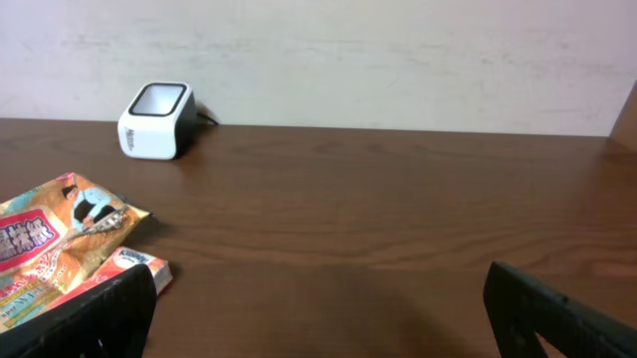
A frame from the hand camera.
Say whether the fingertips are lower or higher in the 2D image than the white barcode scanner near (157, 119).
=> lower
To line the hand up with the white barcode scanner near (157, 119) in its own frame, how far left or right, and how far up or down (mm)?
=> left by 225 mm, down by 42 mm
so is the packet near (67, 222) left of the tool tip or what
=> yes
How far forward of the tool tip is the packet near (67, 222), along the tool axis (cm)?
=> 18.0 cm
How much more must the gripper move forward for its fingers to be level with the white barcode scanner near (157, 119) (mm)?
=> 371 mm
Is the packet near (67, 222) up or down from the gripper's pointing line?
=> down
